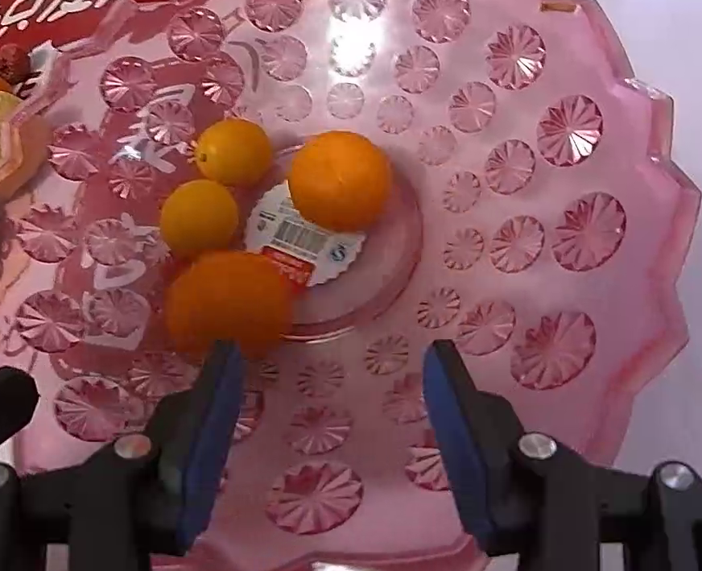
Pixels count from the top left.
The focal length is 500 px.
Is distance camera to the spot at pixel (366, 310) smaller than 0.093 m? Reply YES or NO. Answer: NO.
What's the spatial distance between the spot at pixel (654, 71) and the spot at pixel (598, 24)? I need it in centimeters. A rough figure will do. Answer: 11 cm.
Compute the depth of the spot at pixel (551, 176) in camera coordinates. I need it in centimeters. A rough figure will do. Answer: 17 cm.
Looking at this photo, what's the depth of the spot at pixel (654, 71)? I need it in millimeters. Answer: 220 mm.
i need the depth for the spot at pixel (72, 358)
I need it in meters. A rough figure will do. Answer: 0.17 m.
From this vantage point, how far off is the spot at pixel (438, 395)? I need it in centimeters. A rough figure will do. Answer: 10 cm.
